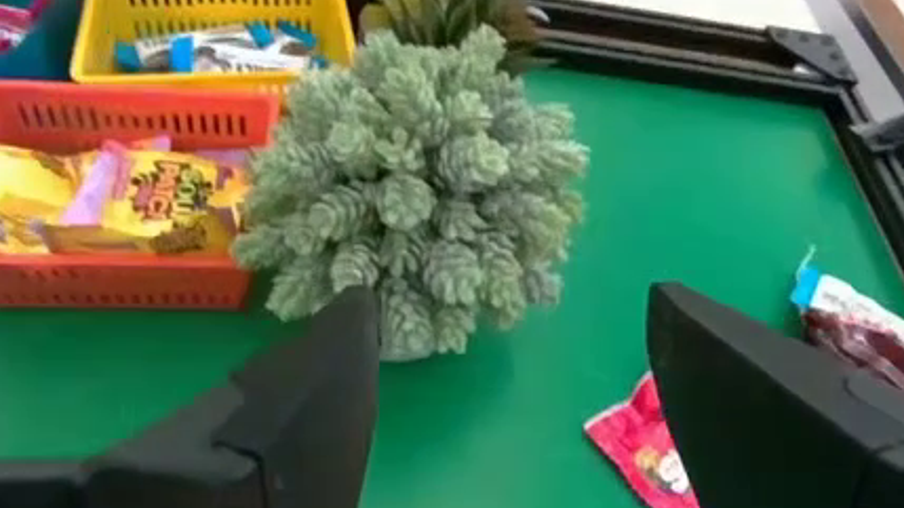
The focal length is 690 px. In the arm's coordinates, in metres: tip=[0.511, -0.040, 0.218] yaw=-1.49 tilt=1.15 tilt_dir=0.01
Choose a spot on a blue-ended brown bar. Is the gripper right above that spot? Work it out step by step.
Blue-ended brown bar: at (879, 338)
Going straight down, the gripper lands: below the picture
Offset right in the picture ≈ 0.249 m
Offset up in the picture ≈ 0.138 m
Picture right, in the arm's axes = (cos(yaw), sin(yaw)) = (cos(-1.49), sin(-1.49)) = (0.081, -0.997)
Picture up, in the arm's axes = (-sin(yaw), cos(yaw)) = (0.997, 0.081)
Move = offset right * picture right + offset up * picture up = 0.249 * (0.081, -0.997) + 0.138 * (0.997, 0.081) = (0.158, -0.237) m
Target = tip + move = (0.511, -0.040) + (0.158, -0.237) = (0.669, -0.277) m
Distance to move = sqrt(0.158^2 + (-0.237)^2) = 0.285 m
Lined up (within 0.02 m)? 0.285 >= 0.02, so no
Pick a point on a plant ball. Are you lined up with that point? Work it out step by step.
Plant ball: at (414, 178)
Going straight down, the gripper lands: below the picture
Offset right in the picture ≈ -0.009 m
Offset up in the picture ≈ 0.119 m
Picture right, in the arm's axes = (cos(yaw), sin(yaw)) = (cos(-1.49), sin(-1.49)) = (0.081, -0.997)
Picture up, in the arm's axes = (-sin(yaw), cos(yaw)) = (0.997, 0.081)
Move = offset right * picture right + offset up * picture up = -0.009 * (0.081, -0.997) + 0.119 * (0.997, 0.081) = (0.118, 0.019) m
Target = tip + move = (0.511, -0.040) + (0.118, 0.019) = (0.629, -0.021) m
Distance to move = sqrt(0.118^2 + 0.019^2) = 0.120 m
Lined up (within 0.02 m)? 0.120 >= 0.02, so no
